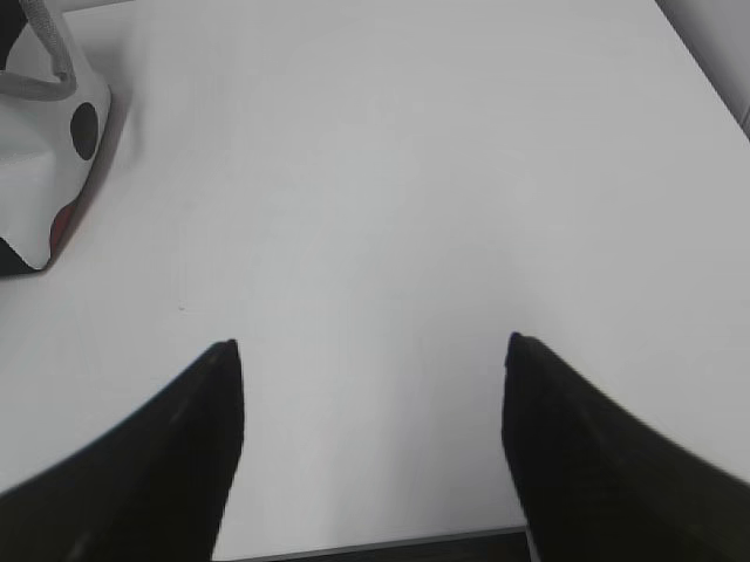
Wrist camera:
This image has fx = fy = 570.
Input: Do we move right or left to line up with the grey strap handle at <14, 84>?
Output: The grey strap handle at <14, 84>? left.
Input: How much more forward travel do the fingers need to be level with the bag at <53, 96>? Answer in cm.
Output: Approximately 32.5 cm.
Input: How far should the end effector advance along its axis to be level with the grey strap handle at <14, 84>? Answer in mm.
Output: I'd say 303 mm.
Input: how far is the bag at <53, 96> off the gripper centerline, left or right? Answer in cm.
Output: It's 21.8 cm left.
